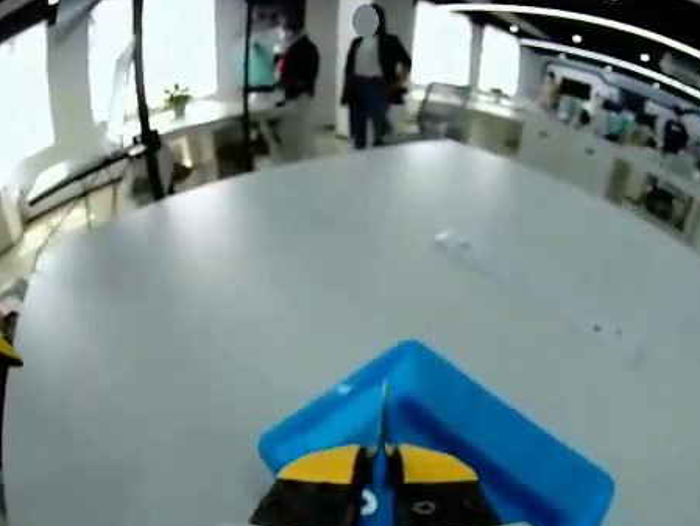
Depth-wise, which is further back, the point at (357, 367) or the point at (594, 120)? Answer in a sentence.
Of the point at (357, 367) and the point at (594, 120), the one sitting further away is the point at (594, 120).
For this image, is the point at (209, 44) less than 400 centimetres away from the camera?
Yes.
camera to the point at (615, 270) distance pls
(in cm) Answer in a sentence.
Relative to the camera, the point at (615, 270) sits at a depth of 38.9 centimetres.
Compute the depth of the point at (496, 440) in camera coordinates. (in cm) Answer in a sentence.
Seen from the camera, the point at (496, 440) lies at a depth of 17.4 centimetres.
